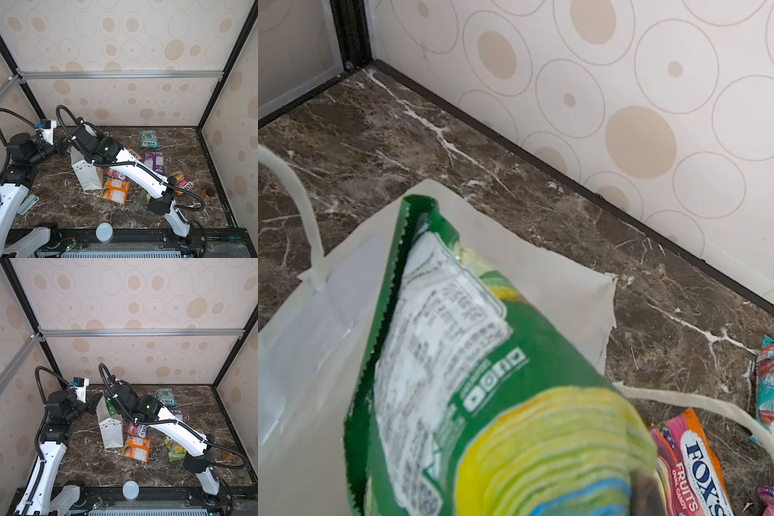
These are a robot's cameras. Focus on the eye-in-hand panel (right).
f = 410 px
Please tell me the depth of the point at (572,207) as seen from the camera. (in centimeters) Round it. Approximately 60 centimeters.
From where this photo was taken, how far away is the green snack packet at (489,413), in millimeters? It's about 92 millimeters away.
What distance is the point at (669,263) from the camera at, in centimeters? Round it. 58 centimeters or so.
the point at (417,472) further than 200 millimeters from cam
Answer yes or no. No
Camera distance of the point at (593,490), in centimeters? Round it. Close to 7 centimeters.
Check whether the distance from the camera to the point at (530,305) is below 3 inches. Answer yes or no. No
